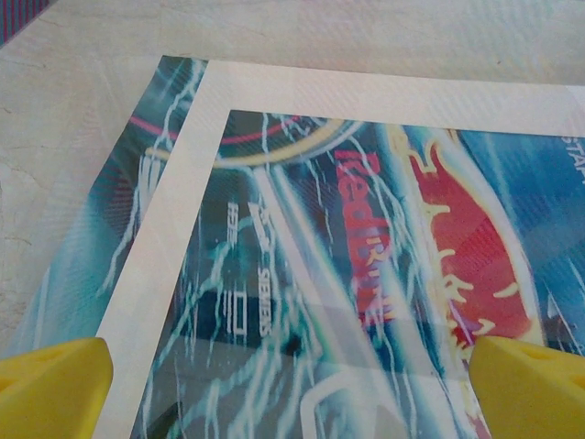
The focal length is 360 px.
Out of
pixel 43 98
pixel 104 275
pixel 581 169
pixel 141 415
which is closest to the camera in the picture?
pixel 141 415

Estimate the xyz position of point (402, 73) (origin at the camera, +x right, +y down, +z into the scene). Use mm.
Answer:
(78, -103, 254)

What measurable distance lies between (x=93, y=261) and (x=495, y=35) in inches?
13.11

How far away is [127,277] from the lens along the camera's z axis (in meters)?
0.157

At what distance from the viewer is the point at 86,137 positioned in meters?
0.209

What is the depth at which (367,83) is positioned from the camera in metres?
0.245

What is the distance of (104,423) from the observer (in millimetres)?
124

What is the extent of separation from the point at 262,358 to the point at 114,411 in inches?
2.19

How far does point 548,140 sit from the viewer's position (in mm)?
216

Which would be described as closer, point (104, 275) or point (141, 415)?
point (141, 415)

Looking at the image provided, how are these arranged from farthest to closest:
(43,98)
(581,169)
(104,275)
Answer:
(43,98) → (581,169) → (104,275)

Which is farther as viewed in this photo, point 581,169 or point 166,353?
point 581,169

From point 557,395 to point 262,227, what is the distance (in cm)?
12.8

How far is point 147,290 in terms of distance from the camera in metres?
0.154

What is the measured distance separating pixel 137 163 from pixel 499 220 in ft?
0.631

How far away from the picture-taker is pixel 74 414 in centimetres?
7.8

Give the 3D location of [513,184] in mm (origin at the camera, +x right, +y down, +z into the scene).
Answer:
(119, -19, 195)

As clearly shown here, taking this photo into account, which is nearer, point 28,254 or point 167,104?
point 28,254

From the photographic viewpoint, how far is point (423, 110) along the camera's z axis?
9.07 inches

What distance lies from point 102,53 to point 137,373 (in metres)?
0.236

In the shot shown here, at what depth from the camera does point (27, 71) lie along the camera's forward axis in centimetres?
24.7

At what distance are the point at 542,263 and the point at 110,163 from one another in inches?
8.83

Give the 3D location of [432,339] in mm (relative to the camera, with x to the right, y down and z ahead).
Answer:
(56, 48, 145)
